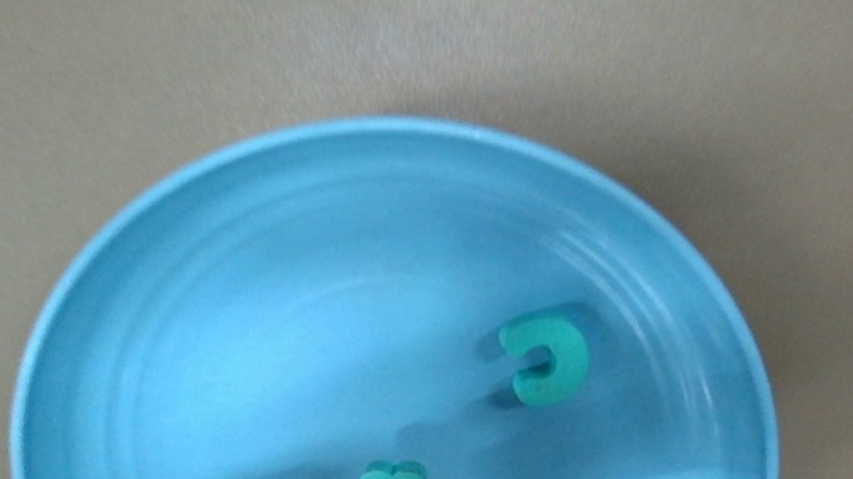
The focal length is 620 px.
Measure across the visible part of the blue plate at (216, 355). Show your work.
Physical span ≈ 18.3 cm
Opposite edges: (17, 384), (771, 401)
Span in pixels = √((771 - 17)² + (401 - 384)²) = 754 px
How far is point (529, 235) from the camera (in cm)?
15.5
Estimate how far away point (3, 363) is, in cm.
17.7
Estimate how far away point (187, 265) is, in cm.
15.6
